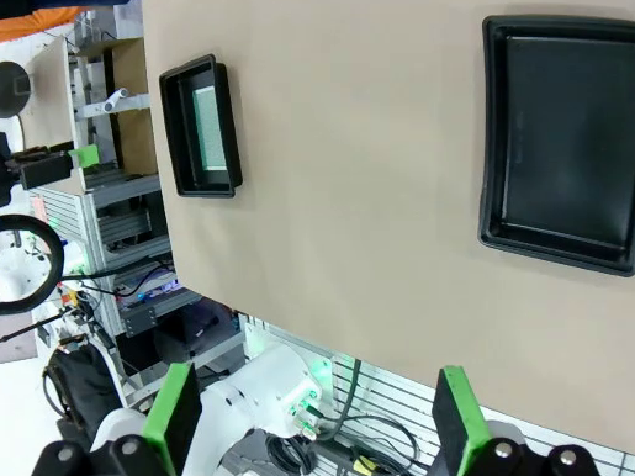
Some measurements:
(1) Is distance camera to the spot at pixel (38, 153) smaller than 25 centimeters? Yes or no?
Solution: no
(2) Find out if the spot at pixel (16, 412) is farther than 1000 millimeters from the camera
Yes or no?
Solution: yes
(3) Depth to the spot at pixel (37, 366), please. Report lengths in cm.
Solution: 240.1 centimeters
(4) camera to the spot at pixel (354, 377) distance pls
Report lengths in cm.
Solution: 69.5 centimeters
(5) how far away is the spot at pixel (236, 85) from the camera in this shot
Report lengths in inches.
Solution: 21.4 inches
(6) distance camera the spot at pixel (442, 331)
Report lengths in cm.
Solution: 44.6 centimeters
